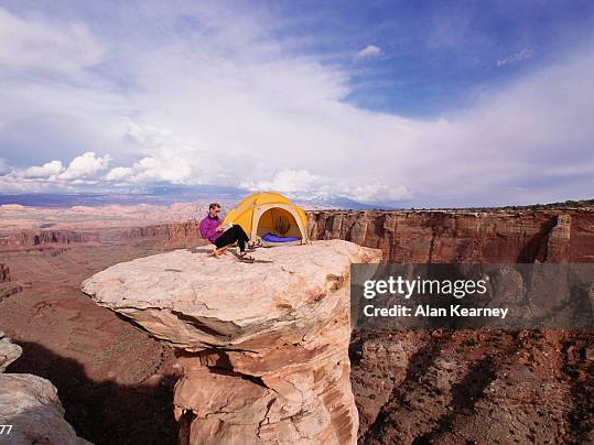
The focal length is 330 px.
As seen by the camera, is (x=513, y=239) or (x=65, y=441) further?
(x=513, y=239)

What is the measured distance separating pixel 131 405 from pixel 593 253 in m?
39.6

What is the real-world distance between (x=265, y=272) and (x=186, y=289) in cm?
228

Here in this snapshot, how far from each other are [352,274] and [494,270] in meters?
26.1

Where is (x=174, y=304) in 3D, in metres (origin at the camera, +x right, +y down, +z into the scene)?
(-3.12, 2.10, 8.23)

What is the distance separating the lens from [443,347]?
31.2m

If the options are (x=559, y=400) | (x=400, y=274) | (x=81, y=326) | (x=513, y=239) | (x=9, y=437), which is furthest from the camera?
(x=81, y=326)

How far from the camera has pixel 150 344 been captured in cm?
4159

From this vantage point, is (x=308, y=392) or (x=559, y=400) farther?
(x=559, y=400)

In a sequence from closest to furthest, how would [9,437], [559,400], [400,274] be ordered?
[9,437], [559,400], [400,274]

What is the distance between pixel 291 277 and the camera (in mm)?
9630

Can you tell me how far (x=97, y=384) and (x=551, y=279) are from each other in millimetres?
43612

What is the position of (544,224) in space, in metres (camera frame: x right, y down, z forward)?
(21.48, 0.18, 28.77)

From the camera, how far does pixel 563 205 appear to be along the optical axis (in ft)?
120

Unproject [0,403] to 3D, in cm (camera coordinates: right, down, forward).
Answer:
(-1025, 628, 1102)

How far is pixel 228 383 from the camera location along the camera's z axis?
11184 mm

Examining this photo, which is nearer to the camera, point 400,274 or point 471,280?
point 471,280

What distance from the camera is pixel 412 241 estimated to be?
39.8 meters

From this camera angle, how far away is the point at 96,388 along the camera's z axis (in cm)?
3228

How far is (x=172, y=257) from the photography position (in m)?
12.1

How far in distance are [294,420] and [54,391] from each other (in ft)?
37.7

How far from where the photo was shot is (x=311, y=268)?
10.4m

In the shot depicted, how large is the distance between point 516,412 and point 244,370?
2212 cm
